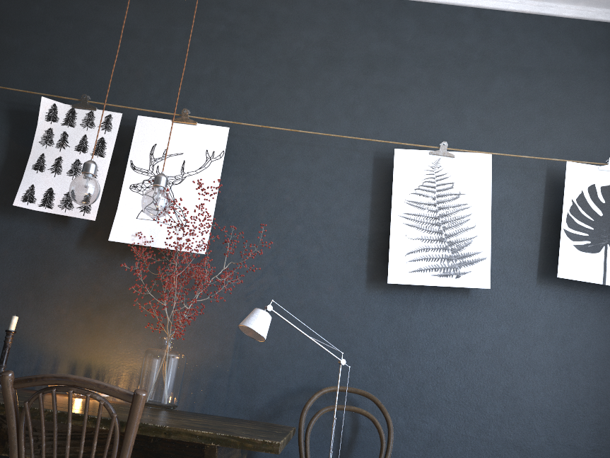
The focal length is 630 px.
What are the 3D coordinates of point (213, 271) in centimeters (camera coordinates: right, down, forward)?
(-40, 19, 276)

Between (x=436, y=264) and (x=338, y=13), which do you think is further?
(x=338, y=13)

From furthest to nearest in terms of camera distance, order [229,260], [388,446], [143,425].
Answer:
[229,260] → [388,446] → [143,425]

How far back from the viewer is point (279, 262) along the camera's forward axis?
117 inches

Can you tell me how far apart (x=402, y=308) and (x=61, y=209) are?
1668 millimetres

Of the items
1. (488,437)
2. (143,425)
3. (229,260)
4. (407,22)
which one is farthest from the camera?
(407,22)

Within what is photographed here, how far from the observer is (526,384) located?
280cm

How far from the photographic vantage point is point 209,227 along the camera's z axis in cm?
271

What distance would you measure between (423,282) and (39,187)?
1.86m

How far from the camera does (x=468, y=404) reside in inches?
109

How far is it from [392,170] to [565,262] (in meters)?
0.91

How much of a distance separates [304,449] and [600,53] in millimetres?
2463

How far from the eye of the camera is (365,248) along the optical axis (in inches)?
118

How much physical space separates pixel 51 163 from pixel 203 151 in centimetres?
73

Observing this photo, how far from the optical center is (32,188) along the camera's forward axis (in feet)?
9.81

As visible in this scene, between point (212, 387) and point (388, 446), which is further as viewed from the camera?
point (212, 387)

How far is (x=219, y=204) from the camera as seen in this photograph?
3.06 metres

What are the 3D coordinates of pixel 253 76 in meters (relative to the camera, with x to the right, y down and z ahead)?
(-0.26, -0.78, 3.24)

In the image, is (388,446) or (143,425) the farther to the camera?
(388,446)

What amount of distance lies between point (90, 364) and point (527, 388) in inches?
78.2

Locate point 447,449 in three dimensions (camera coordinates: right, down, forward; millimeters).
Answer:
(626, 969, 2731)

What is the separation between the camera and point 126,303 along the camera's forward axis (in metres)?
2.94

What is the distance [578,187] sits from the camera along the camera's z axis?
2.93m
